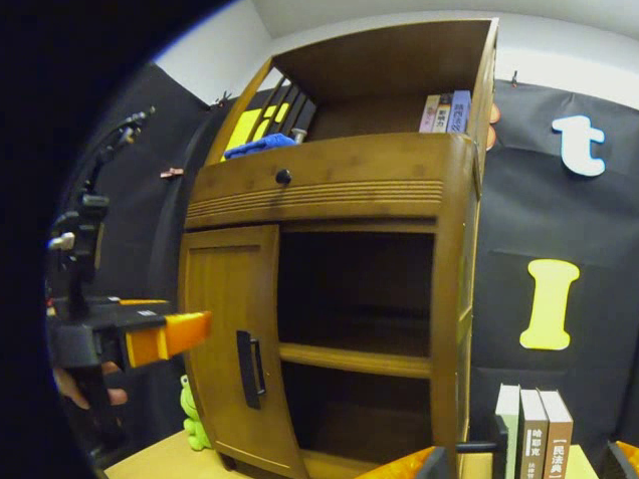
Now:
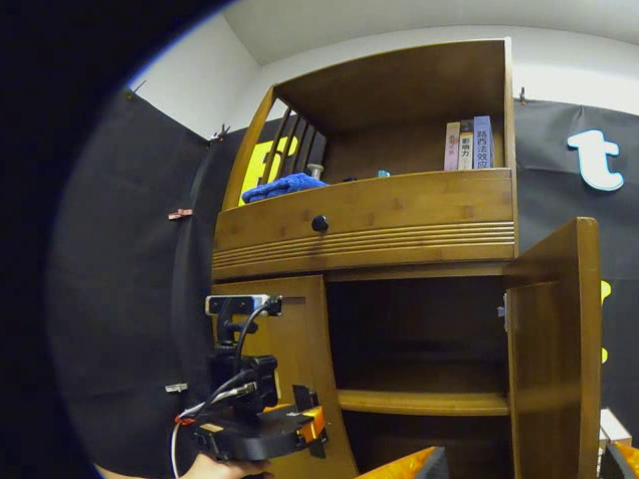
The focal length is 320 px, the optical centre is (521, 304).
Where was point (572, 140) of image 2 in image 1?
[557, 123]
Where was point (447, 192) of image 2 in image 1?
[403, 151]
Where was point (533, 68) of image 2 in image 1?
[530, 54]
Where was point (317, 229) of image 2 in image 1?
[281, 182]
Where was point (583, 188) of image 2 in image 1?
[562, 171]
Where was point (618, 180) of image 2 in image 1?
[599, 166]
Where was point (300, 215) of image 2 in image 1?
[269, 169]
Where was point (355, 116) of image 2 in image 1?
[344, 86]
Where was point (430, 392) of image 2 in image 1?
[369, 351]
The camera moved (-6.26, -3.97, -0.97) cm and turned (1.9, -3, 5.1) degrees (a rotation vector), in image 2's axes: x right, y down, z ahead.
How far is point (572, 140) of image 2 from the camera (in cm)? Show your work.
Match in image 1: (557, 123)
Lens distortion: too large to triangulate
Depth ≈ 96.8 cm
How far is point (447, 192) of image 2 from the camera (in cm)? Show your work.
Match in image 1: (403, 151)
Lens distortion: too large to triangulate
Depth ≈ 39.4 cm
